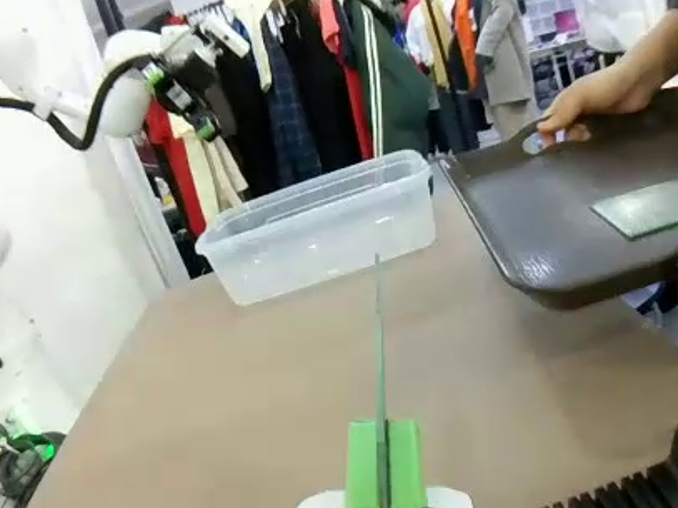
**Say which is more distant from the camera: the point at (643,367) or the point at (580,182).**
The point at (580,182)

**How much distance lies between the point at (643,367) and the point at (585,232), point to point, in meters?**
0.113 metres

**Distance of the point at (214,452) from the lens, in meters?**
0.496 metres

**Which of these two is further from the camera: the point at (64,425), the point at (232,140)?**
The point at (232,140)

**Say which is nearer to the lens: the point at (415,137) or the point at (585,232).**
The point at (585,232)

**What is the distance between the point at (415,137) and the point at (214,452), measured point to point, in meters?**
1.519 metres

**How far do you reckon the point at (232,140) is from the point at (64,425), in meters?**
1.292 metres

